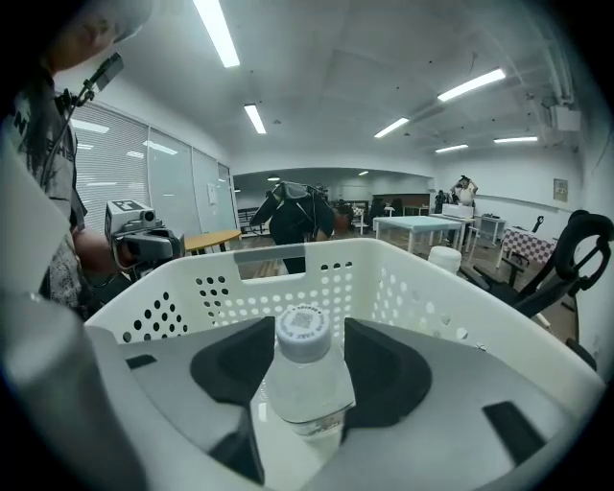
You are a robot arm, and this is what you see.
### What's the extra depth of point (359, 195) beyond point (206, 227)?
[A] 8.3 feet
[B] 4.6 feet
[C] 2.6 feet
[A]

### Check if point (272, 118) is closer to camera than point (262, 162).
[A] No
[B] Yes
[B]

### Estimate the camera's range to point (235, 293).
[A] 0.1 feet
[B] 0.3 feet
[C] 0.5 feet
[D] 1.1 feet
[C]

